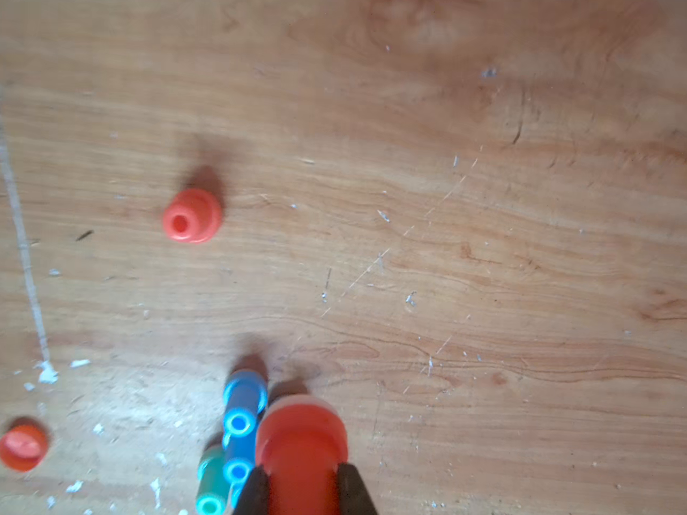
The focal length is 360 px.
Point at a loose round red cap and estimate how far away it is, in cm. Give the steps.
Location: (21, 447)
Endpoints: (5, 465), (41, 429)
Size in pixels = sqrt((41 - 5)^2 + (465 - 429)^2) = 51 px
Real size ≈ 3.1 cm
Depth = focal length * real size / size in pixels = 360 * 3.1 / 51 = 21.9 cm
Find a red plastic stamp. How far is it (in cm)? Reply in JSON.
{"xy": [299, 435], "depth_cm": 9.2}
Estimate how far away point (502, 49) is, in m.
0.186
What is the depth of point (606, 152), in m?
0.201
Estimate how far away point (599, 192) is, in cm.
20.6
